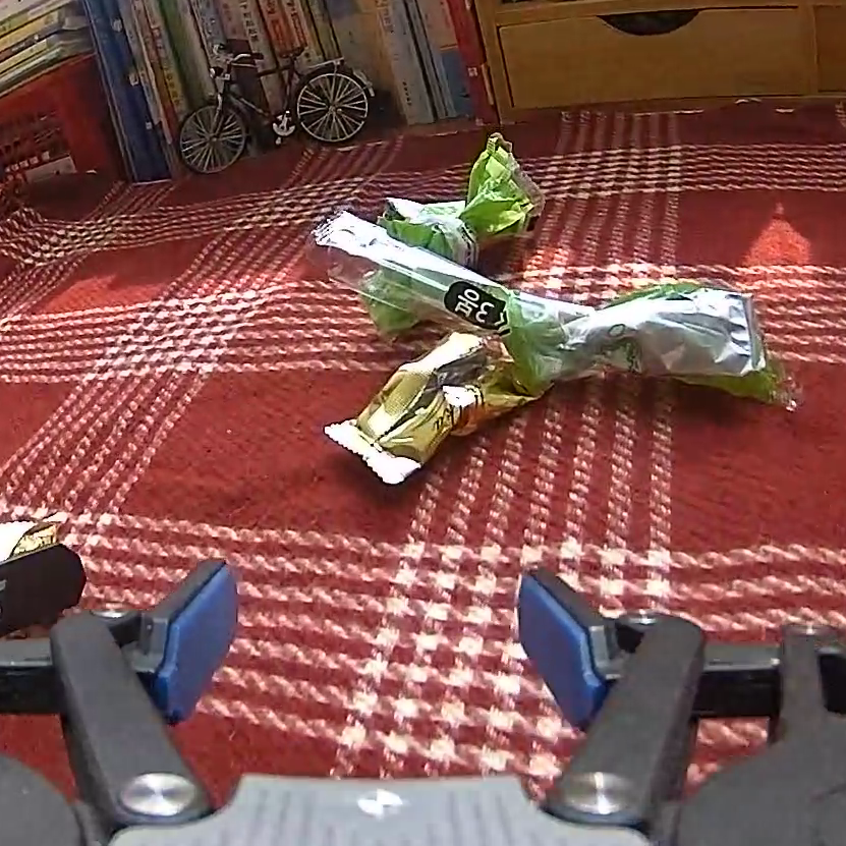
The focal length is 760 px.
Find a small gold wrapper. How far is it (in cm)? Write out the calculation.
Location: (461, 382)
Edge pixels: (356, 454), (506, 356)
Apparent size = sqrt((506 - 356)^2 + (454 - 356)^2) = 179 px
True size: about 6.7 cm
Depth = focal length * true size / apparent size = 760 * 6.7 / 179 = 28.4 cm
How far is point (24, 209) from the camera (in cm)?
63.2
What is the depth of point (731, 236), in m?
0.34
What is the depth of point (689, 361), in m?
0.25
